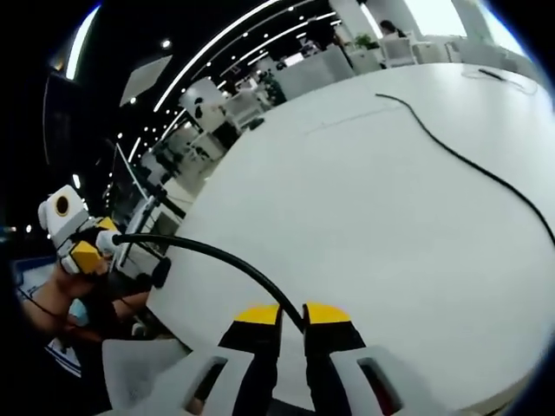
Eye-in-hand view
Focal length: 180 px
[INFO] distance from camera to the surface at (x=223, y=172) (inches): 26.7
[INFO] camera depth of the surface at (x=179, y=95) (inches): 161.2
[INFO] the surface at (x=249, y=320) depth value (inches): 3.0
